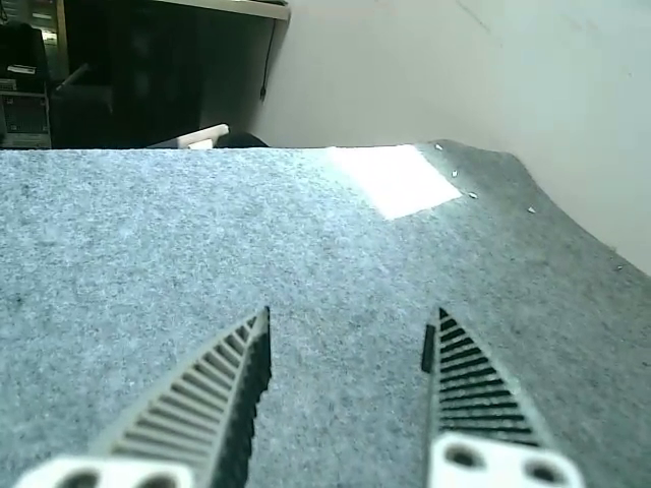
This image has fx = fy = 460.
Relative to the camera, pixel x=563, y=377 sits at a depth of 30.7cm.
The depth of pixel x=257, y=464 is 20.9cm.
The estimated depth of pixel x=231, y=156 from the camera is 41.0cm.
When pixel x=80, y=471 and pixel x=335, y=349 are compared by camera distance, the farther is pixel x=335, y=349.
The depth of pixel x=618, y=328 is 37.0cm.
The 3D distance between pixel x=257, y=464 and pixel x=563, y=377 comes to 21.3cm.
